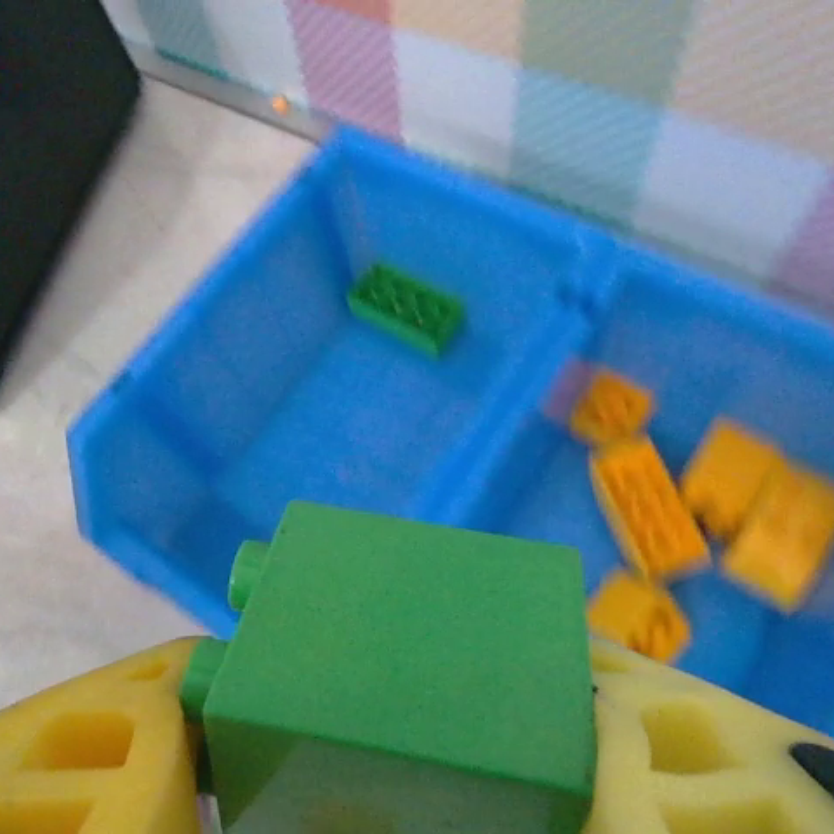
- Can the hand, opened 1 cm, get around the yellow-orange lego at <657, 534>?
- no
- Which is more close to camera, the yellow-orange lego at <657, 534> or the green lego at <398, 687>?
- That's the green lego.
